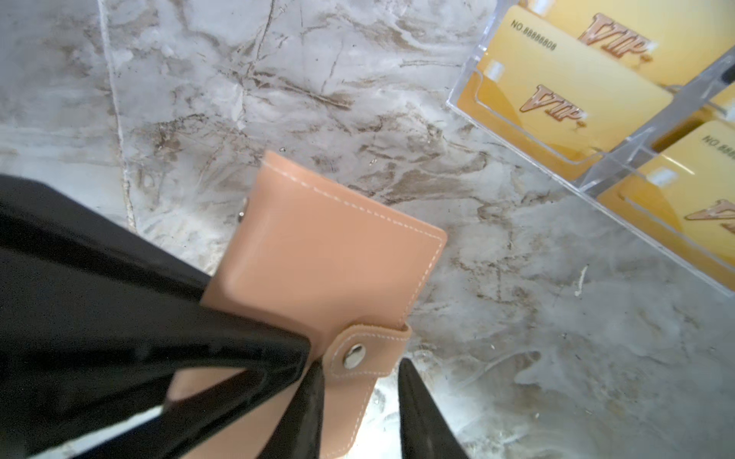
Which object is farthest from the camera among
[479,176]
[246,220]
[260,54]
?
[260,54]

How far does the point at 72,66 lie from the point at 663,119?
391 millimetres

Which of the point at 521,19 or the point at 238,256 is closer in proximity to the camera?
the point at 238,256

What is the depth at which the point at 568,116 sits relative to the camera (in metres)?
0.143

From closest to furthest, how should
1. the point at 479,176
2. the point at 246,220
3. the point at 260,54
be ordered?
the point at 246,220 < the point at 479,176 < the point at 260,54

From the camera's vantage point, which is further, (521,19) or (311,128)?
(311,128)

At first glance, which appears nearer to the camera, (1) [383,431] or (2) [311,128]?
(1) [383,431]

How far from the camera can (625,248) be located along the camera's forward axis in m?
0.155

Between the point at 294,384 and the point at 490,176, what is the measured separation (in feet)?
0.511

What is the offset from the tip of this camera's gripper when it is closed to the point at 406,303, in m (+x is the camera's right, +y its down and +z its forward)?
(0.016, -0.024, 0.002)

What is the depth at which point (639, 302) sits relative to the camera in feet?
0.491

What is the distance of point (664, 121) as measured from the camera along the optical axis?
12.4 cm

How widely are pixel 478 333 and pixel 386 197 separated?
96 mm

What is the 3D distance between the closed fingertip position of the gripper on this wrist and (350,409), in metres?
0.021

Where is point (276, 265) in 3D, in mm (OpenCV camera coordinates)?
(-23, 9, 70)

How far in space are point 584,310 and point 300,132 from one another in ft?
0.679

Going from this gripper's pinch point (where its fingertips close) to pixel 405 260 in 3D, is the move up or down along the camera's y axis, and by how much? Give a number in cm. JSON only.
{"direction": "up", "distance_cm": 4.0}

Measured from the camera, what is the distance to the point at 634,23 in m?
0.118

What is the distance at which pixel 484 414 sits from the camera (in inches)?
5.77

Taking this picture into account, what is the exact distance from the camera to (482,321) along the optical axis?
0.506ft

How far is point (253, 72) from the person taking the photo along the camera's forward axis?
191mm

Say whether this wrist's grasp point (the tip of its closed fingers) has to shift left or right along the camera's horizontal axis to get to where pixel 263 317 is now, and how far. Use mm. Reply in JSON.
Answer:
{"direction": "left", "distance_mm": 28}

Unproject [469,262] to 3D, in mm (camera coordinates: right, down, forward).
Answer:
(66, 20, 160)

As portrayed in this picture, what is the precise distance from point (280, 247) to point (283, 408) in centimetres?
5.6

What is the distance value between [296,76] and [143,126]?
12.0 centimetres

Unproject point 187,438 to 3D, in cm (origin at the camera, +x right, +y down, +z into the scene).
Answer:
(-4.4, 4.9, 6.4)

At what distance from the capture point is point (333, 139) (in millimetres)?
179
